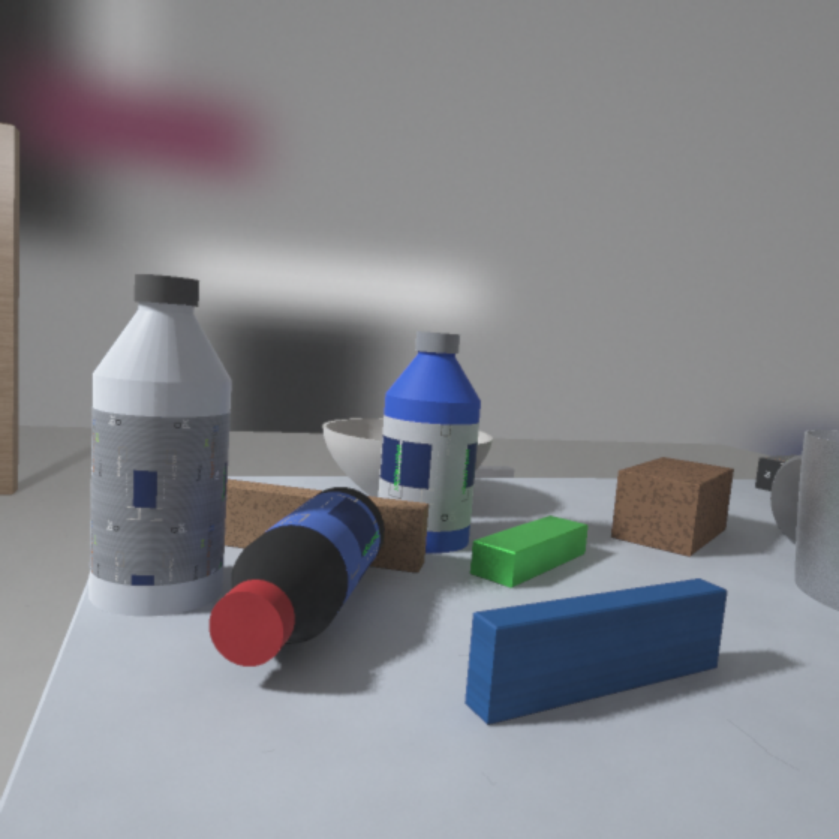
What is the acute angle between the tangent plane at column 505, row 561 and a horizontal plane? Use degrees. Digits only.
90
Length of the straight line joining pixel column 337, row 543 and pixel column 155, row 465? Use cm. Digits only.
9.2
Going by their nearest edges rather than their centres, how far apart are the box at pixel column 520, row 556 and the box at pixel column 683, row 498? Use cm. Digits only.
5.6
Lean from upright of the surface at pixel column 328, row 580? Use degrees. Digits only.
20
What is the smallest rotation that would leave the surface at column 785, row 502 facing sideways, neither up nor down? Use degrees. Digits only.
0
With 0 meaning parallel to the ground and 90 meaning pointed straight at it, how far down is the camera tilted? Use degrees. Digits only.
7
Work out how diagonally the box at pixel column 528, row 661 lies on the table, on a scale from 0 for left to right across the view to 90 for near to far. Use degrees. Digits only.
28
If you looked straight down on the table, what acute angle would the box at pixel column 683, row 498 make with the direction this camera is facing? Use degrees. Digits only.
36
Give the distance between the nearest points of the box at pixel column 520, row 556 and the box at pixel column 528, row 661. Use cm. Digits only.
9.8
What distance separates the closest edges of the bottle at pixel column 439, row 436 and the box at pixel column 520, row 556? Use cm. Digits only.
3.2
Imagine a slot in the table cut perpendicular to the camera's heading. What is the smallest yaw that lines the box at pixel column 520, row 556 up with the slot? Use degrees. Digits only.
51
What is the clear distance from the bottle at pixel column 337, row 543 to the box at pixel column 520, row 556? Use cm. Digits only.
5.5
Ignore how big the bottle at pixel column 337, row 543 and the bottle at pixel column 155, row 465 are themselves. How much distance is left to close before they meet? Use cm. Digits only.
2.3
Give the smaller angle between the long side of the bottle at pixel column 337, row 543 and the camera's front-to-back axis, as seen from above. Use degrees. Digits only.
8
